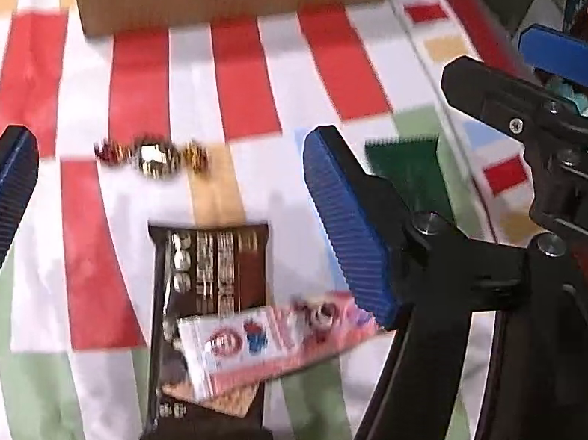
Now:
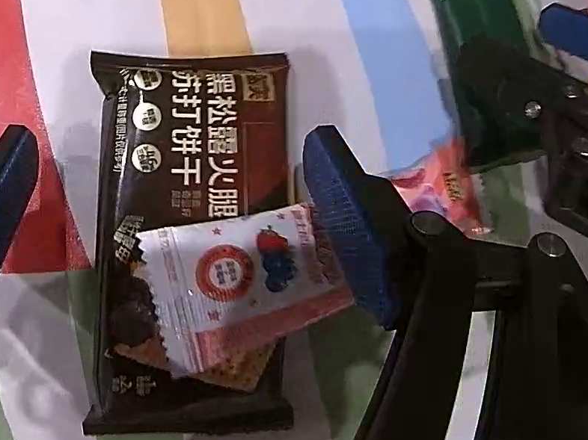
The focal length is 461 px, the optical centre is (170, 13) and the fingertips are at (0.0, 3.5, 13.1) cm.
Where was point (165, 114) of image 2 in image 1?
[192, 257]
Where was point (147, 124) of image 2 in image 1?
[182, 264]
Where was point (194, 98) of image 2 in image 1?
[209, 248]
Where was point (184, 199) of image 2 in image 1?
[203, 304]
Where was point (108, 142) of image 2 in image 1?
[159, 275]
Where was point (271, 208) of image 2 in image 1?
[253, 308]
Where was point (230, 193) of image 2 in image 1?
[229, 301]
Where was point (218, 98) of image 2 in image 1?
[223, 247]
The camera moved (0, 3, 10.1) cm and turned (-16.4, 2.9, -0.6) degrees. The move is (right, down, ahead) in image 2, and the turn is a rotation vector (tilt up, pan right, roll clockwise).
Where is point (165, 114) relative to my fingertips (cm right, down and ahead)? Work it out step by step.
Same point in image 1: (192, 257)
Lens distortion: too large to triangulate
Depth by eye ≈ 12.7 cm
Right of the camera = (x − centre x) × depth / focal length = (165 − 170) × 12.7 / 461 = -0.1 cm
Down from the camera = (y − centre y) × depth / focal length = (114 − 13) × 12.7 / 461 = 2.8 cm
From the fingertips = (right, down, depth) − fingertips = (-0.1, 2.8, 12.7) − (0.0, 3.5, 13.1) = (-0.1, -0.7, -0.4) cm
If I closed now, would that point be between the fingertips? yes
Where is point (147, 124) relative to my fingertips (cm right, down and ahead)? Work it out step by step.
Same point in image 1: (182, 264)
Lens distortion: too large to triangulate
Depth by eye ≈ 12.6 cm
Right of the camera = (x − centre x) × depth / focal length = (147 − 170) × 12.6 / 461 = -0.6 cm
Down from the camera = (y − centre y) × depth / focal length = (124 − 13) × 12.6 / 461 = 3.0 cm
From the fingertips = (right, down, depth) − fingertips = (-0.6, 3.0, 12.6) − (0.0, 3.5, 13.1) = (-0.6, -0.5, -0.5) cm
If I closed now, would that point be between the fingertips? yes
